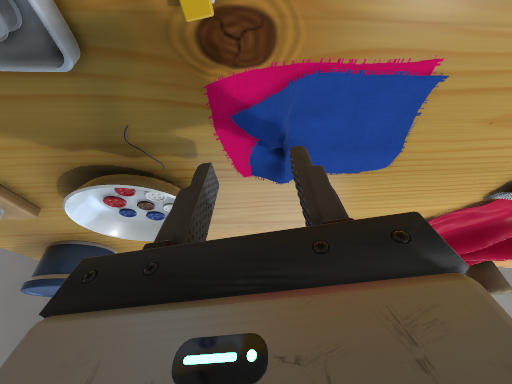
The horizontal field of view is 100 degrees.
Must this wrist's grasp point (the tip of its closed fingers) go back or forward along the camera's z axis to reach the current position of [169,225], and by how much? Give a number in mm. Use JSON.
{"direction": "back", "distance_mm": 52}

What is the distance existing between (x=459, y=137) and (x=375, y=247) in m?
0.196

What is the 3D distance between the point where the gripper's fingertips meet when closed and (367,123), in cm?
8.9

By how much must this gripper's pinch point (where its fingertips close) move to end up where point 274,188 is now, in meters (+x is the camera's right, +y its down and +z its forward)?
(0.022, 0.014, 0.073)

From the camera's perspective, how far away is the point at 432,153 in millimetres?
195

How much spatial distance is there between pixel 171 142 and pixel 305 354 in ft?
0.512

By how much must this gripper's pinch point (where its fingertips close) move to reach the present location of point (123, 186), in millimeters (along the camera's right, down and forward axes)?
(-99, 13, 13)

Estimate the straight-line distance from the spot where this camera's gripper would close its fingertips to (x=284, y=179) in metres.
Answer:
0.044

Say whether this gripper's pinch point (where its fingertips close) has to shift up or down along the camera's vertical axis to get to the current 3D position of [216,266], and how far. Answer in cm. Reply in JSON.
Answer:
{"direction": "down", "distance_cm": 3.9}

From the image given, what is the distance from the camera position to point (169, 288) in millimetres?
58

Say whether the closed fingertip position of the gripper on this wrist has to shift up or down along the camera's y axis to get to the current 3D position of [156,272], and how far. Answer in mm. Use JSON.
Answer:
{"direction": "down", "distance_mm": 41}

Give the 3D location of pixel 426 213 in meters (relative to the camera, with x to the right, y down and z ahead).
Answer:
(0.247, 0.031, 0.311)

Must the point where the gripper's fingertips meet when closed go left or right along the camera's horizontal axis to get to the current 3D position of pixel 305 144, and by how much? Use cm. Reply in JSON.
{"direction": "right", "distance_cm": 4.2}

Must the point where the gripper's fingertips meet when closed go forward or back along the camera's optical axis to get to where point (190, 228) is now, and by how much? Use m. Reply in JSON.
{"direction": "back", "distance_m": 0.053}

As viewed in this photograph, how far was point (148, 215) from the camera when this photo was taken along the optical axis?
0.239m

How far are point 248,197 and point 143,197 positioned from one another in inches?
4.18

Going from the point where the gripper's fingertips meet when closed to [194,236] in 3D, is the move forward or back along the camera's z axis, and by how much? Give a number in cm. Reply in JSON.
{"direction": "back", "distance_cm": 5.1}

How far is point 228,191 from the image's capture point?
22.3cm

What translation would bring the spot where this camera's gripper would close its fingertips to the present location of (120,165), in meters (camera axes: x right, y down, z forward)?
(-0.110, -0.004, 0.026)

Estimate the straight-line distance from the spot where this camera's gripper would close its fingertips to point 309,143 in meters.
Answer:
0.052
